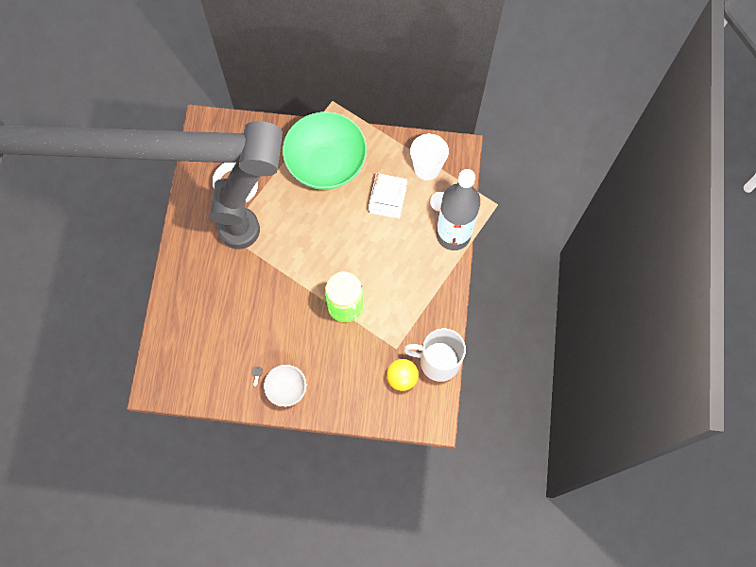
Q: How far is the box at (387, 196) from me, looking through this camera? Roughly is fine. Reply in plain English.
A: Relative to the camera, the box at (387, 196) sits at a depth of 195 centimetres.
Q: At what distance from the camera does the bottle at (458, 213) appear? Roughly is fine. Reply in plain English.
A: Relative to the camera, the bottle at (458, 213) sits at a depth of 176 centimetres.
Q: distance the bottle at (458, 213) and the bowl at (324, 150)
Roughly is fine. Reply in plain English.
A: A straight line from the bottle at (458, 213) to the bowl at (324, 150) would be 41 centimetres long.
